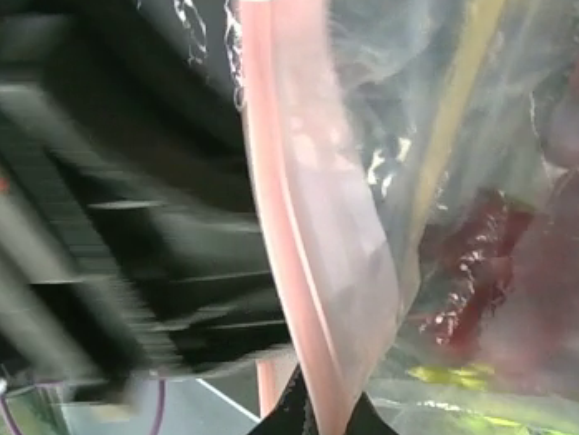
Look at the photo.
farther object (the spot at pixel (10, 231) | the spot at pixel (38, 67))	The spot at pixel (10, 231).
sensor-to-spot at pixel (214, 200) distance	0.152 metres.
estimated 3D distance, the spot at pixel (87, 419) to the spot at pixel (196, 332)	0.738 metres.
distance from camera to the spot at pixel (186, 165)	0.152 metres.
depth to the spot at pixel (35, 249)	0.150 metres.
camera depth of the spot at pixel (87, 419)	0.835 metres.
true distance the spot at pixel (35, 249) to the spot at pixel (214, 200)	0.042 metres.
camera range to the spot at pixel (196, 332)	0.175 metres.
